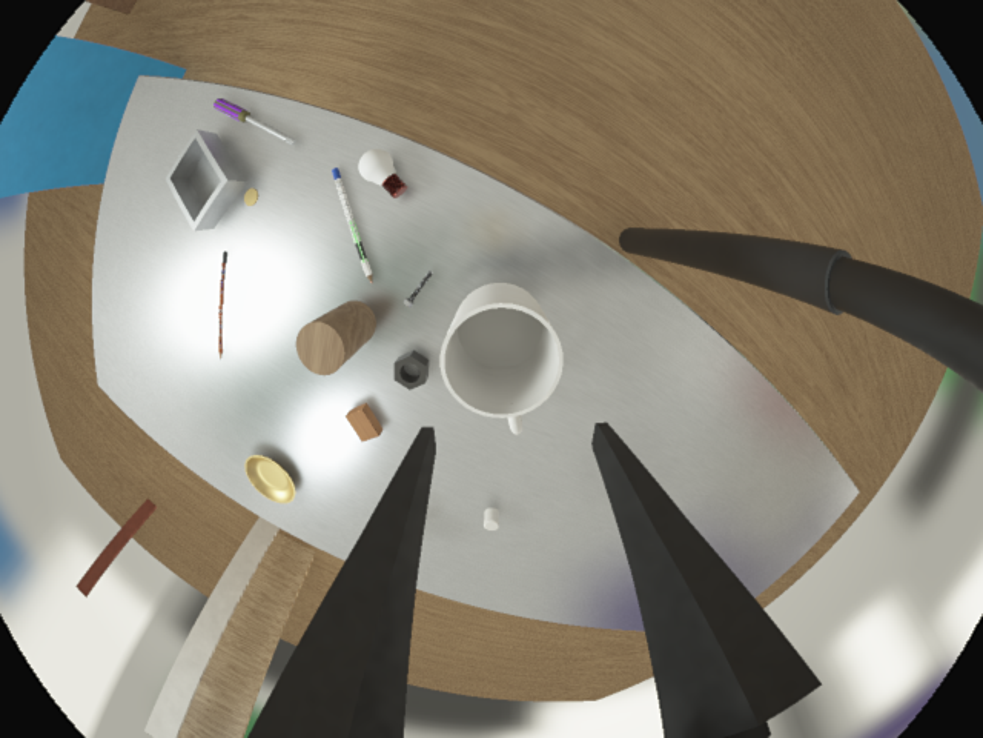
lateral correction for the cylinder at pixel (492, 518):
left: 0.7 cm
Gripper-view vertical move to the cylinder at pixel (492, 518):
down
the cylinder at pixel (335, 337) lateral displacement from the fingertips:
left: 13.0 cm
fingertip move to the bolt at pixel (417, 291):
left: 7.7 cm; up: 2.0 cm; forward: 19.5 cm
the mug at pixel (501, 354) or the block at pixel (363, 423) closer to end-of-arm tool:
the mug
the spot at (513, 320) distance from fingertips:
19.5 cm
